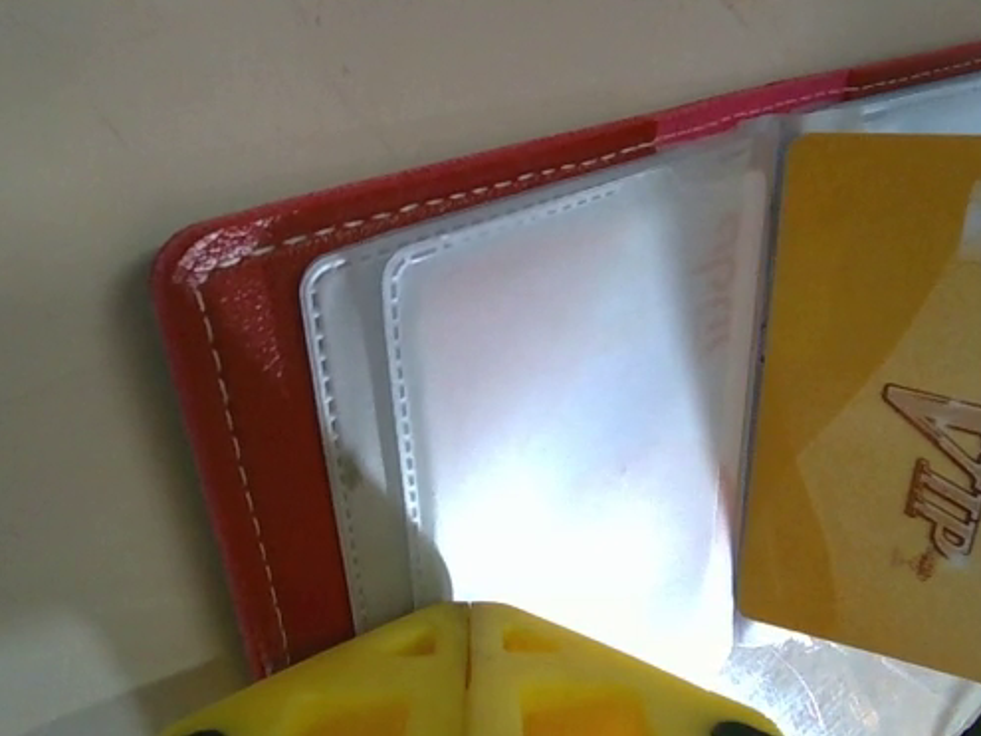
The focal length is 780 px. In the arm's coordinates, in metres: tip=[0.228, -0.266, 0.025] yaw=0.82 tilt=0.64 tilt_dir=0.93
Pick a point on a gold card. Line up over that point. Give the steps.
Gold card: at (902, 435)
Going straight down, the gripper lands at: (437, 613)
Error right in the image ≈ 0.066 m
Error up in the image ≈ 0.014 m
Image right, in the arm's axes = (cos(yaw), sin(yaw)) = (cos(0.82), sin(0.82)) = (0.682, 0.731)
Image up, in the arm's axes = (-sin(yaw), cos(yaw)) = (-0.731, 0.682)
Move = error right × image right + error up × image up = 0.066 × (0.682, 0.731) + 0.014 × (-0.731, 0.682) = (0.035, 0.058) m
Goal = tip + move = (0.228, -0.266) + (0.035, 0.058) = (0.263, -0.208) m
Length of the move = √(0.035² + 0.058²) = 0.068 m
Lined up before the move (within 0.02 m)? 0.068 ≥ 0.02, so no
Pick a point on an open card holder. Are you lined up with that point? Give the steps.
Open card holder: at (226, 395)
Going straight down, the gripper lands at: (437, 613)
Error right in the image ≈ -0.023 m
Error up in the image ≈ 0.038 m
Image right, in the arm's axes = (cos(yaw), sin(yaw)) = (cos(0.82), sin(0.82)) = (0.682, 0.731)
Image up, in the arm's axes = (-sin(yaw), cos(yaw)) = (-0.731, 0.682)
Move = error right × image right + error up × image up = -0.023 × (0.682, 0.731) + 0.038 × (-0.731, 0.682) = (-0.043, 0.009) m
Goal = tip + move = (0.228, -0.266) + (-0.043, 0.009) = (0.185, -0.257) m
Length of the move = √((-0.043)² + 0.009²) = 0.044 m
Lined up (within 0.02 m)? 0.044 ≥ 0.02, so no
